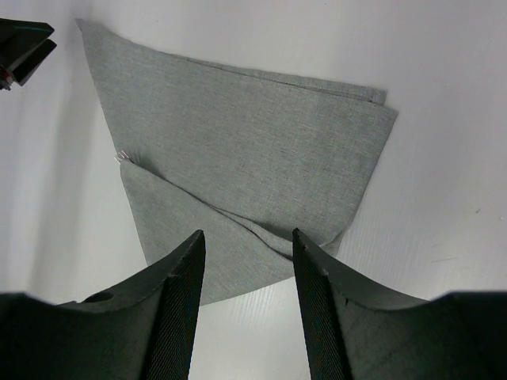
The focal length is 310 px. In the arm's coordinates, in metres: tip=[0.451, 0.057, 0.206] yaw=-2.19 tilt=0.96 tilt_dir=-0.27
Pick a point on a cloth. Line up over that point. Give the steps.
Cloth: pixel (247, 156)
Spot straight below the gripper: (329, 213)
Error right in the picture ≈ -0.096 m
Error up in the picture ≈ 0.066 m
Picture right, in the arm's axes = (cos(yaw), sin(yaw)) = (cos(-2.19), sin(-2.19)) = (-0.580, -0.814)
Picture up, in the arm's axes = (-sin(yaw), cos(yaw)) = (0.814, -0.580)
Move = error right × picture right + error up × picture up = -0.096 × (-0.580, -0.814) + 0.066 × (0.814, -0.580) = (0.109, 0.040) m
Goal = tip + move = (0.451, 0.057) + (0.109, 0.040) = (0.560, 0.097) m
Length of the move = √(0.109² + 0.040²) = 0.116 m
Lined up before the move (within 0.02 m)? 0.116 ≥ 0.02, so no
